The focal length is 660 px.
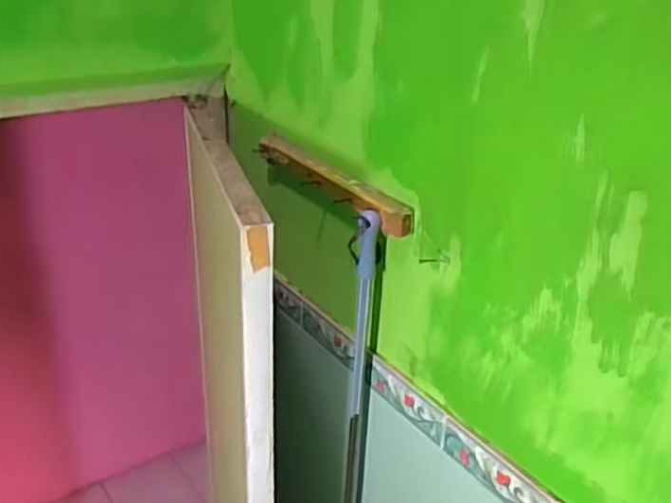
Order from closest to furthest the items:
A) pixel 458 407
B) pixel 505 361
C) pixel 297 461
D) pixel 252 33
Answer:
1. pixel 505 361
2. pixel 458 407
3. pixel 252 33
4. pixel 297 461

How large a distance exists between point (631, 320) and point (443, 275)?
0.298m

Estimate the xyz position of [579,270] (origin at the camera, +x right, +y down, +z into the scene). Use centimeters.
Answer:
(27.9, 2.2, 73.8)

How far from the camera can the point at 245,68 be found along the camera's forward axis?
4.374 feet

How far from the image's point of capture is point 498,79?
78.7 centimetres

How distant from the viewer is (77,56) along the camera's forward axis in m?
1.205

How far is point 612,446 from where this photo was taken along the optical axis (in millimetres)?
748

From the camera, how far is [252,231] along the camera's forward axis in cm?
81.7

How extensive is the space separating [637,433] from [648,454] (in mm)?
25

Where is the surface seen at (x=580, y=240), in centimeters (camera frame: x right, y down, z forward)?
(27.6, -1.2, 72.7)

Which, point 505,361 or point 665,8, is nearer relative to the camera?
point 665,8

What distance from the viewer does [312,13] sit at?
1.077 metres

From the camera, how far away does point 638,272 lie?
2.216 ft

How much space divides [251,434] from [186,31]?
0.786 meters

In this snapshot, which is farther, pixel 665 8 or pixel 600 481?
pixel 600 481

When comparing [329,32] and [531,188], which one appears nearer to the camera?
[531,188]

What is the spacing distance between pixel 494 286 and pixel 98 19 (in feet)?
2.767

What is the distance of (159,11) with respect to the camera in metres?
1.240

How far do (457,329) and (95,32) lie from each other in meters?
0.827

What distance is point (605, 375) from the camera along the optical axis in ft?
2.415

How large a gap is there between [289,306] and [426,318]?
0.425 meters

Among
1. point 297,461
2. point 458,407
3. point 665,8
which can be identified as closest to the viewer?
point 665,8

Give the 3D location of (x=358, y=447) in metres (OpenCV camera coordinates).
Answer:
(0.042, 0.355, 1.190)
